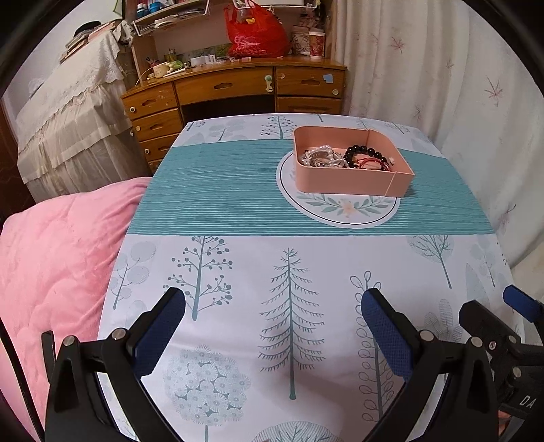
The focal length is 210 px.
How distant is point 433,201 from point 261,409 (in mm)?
386

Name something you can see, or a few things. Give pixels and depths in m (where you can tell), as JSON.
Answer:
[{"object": "black bead bracelet", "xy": [366, 151]}, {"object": "tree-print cloth", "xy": [289, 272], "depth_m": 0.223}, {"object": "pink quilt", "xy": [51, 258]}, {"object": "pink rectangular box", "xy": [354, 182], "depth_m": 0.269}, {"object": "wooden desk", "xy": [235, 88], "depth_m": 0.819}, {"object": "white curtain", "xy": [442, 85]}]

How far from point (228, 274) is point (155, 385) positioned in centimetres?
15.3

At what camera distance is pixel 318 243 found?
0.243 meters

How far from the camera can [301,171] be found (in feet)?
0.874

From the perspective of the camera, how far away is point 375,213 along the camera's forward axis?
26.6cm

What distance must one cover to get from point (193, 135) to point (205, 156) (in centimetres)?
11.3

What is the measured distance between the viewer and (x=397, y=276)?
20.9cm

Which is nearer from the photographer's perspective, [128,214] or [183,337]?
[183,337]

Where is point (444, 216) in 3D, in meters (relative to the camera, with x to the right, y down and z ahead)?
(0.290, -0.024, 0.258)

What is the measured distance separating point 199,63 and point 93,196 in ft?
3.014

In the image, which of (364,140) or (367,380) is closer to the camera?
(367,380)

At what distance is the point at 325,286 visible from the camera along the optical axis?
0.691 ft

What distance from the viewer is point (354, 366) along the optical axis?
0.519 feet

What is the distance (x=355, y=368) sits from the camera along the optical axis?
0.157 meters

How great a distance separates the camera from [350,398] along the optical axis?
0.457ft

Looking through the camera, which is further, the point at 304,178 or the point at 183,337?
the point at 304,178

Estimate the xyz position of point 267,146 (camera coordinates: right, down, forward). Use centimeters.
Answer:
(-0.5, -15.9, 37.1)
